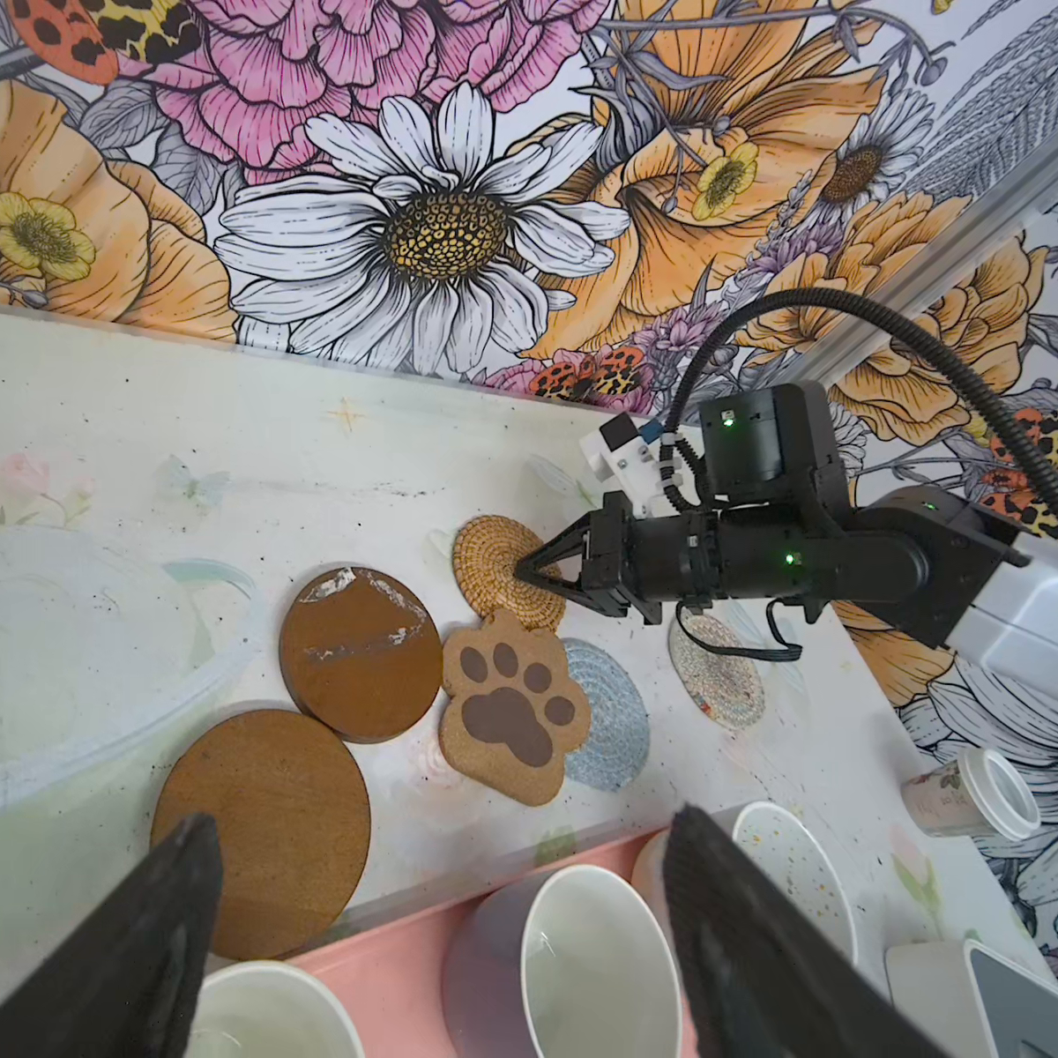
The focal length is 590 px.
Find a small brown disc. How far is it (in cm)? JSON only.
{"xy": [265, 773], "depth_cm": 31.7}
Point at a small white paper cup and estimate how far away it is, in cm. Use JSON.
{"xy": [971, 799], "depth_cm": 52.4}
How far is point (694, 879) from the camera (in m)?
0.087
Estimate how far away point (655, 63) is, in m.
0.422
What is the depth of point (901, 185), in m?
0.587
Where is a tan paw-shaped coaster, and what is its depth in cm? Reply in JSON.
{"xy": [517, 714], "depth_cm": 41.8}
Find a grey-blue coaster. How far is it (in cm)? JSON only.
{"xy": [606, 762], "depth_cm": 43.9}
